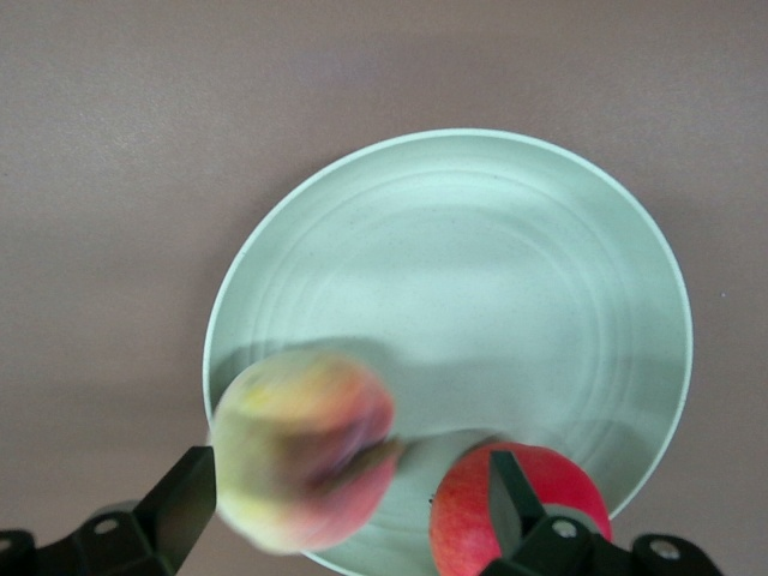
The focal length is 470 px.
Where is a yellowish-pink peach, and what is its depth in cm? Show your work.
Position in the image: (300, 449)
Opposite edges: (301, 351), (317, 550)
Apparent size = √((317 − 301)² + (550 − 351)²) = 200 px
Real size ≈ 8.2 cm
Depth = focal length × real size ÷ apparent size = 470 × 8.2 ÷ 200 = 19.3 cm
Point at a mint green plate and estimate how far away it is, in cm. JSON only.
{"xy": [481, 299], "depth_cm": 23.1}
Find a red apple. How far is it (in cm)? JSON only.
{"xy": [463, 528], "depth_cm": 19.7}
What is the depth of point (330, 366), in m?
0.203
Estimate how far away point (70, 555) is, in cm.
9.9
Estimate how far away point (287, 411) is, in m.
0.186
